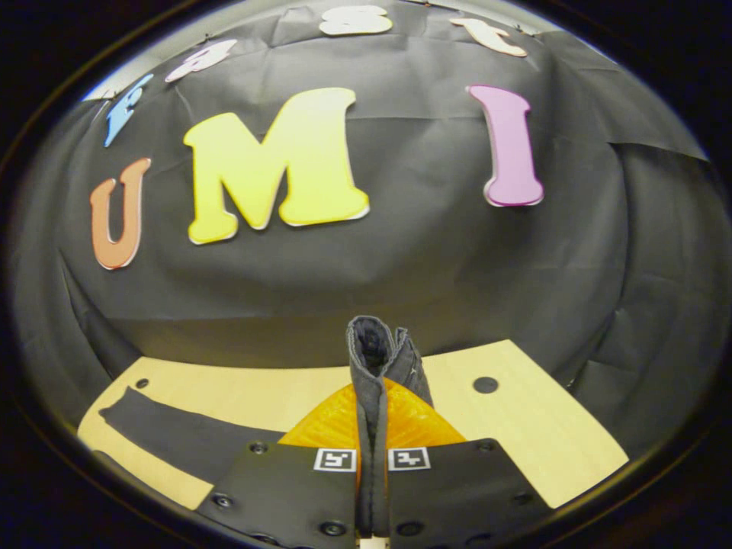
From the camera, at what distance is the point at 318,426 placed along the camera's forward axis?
82 mm

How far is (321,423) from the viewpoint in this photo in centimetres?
8.4

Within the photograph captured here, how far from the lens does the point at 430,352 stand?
0.61 meters

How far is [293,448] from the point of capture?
0.199 feet

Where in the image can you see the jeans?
(376, 357)

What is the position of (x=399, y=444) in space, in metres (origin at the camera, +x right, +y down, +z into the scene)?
(0.012, 0.069, 0.070)

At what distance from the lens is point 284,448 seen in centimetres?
6.0

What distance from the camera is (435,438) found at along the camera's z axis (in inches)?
2.84

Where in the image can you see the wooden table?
(551, 443)

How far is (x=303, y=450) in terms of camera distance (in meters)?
0.06

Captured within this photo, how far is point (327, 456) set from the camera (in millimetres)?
58

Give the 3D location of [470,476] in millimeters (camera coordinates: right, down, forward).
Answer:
(30, 63, 43)
